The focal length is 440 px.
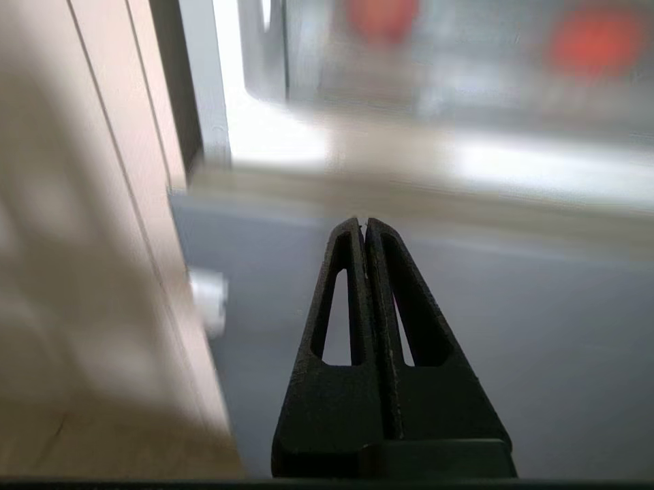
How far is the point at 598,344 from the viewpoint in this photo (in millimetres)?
437

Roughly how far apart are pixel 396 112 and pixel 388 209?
0.084 m

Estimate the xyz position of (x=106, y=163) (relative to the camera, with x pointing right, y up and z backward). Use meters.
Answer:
(-0.237, 0.087, -0.471)

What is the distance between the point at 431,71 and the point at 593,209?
18.8 cm

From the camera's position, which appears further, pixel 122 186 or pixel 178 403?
pixel 178 403

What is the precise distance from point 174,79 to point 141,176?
4.69 inches

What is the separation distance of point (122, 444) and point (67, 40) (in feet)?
2.813

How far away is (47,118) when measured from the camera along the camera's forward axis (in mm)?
439

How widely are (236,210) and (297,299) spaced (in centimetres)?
11.7

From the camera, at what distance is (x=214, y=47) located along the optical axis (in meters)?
0.354

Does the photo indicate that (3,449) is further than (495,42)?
Yes

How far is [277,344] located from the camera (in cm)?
50.9

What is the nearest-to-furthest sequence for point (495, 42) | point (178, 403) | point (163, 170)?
point (495, 42) → point (163, 170) → point (178, 403)

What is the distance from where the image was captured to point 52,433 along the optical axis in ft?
3.173

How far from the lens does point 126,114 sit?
0.428 m

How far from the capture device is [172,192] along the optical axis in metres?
0.386

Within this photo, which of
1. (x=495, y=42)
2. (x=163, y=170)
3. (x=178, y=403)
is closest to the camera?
(x=495, y=42)

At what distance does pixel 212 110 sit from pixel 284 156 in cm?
7.4

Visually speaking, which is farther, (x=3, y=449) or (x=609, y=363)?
(x=3, y=449)

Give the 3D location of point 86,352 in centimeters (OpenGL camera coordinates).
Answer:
(-43.0, -19.3, -78.0)

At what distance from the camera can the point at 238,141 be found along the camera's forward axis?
0.406m

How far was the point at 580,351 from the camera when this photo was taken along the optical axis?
1.477 ft

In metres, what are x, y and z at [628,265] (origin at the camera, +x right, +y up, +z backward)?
(0.248, -0.017, -0.361)
